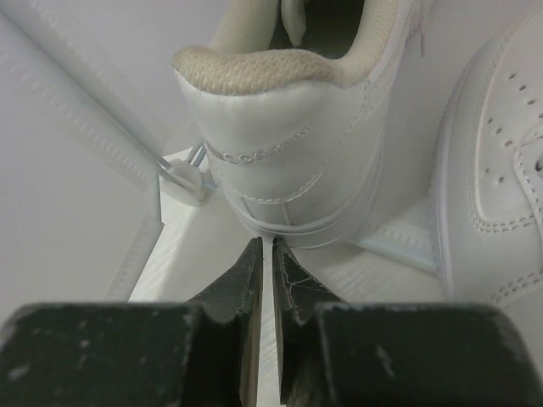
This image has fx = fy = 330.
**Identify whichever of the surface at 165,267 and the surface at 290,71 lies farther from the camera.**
The surface at 165,267.

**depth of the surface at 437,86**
Approximately 19.8 cm.

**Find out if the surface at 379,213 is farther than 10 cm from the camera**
Yes.

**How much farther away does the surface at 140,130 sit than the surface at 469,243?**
Approximately 6.6 cm.

